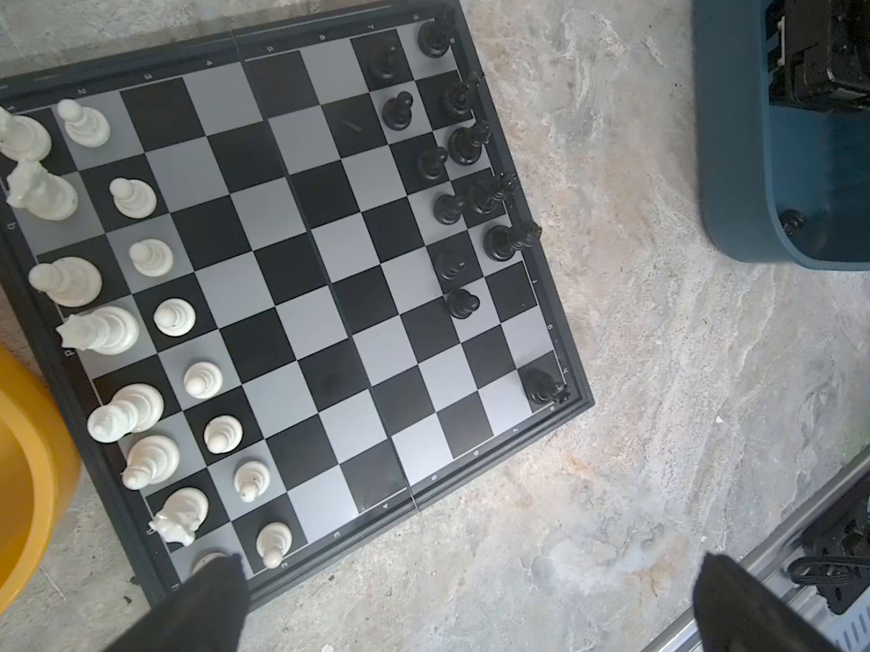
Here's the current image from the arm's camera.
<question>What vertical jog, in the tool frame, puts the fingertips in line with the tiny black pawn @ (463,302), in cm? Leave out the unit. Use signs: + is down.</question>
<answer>3.0</answer>
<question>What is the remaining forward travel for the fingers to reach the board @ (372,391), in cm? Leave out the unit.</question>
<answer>14.9</answer>
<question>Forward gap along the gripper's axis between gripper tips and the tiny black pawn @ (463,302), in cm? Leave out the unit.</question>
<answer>17.7</answer>
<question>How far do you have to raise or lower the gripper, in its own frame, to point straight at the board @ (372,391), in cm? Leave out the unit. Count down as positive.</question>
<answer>6.5</answer>
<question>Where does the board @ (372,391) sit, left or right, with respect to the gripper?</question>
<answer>left</answer>
